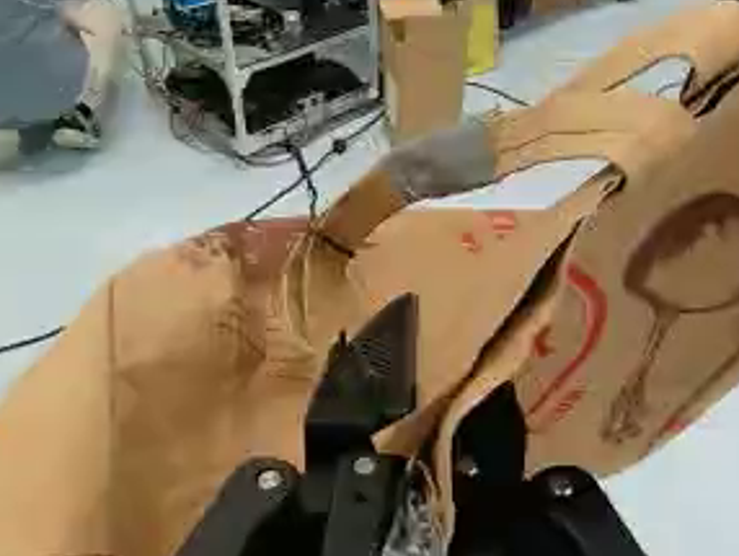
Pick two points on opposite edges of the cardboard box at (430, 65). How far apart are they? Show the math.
Actual size ≈ 22.9 cm
Endpoints: (384, 68), (464, 64)
Size in pixels = √((464 − 384)² + (68 − 64)²) = 80 px
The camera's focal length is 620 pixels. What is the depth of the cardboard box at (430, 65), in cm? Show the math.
Distance from the camera = focal length × actual size / size in pixels = 620 × 22.9 / 80 = 177.5 cm
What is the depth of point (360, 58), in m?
2.03
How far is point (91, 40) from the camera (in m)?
1.69
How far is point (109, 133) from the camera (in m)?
1.94
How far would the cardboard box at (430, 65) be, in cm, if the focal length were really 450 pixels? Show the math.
Distance from the camera = focal length × actual size / size in pixels = 450 × 22.9 / 80 = 128.8 cm
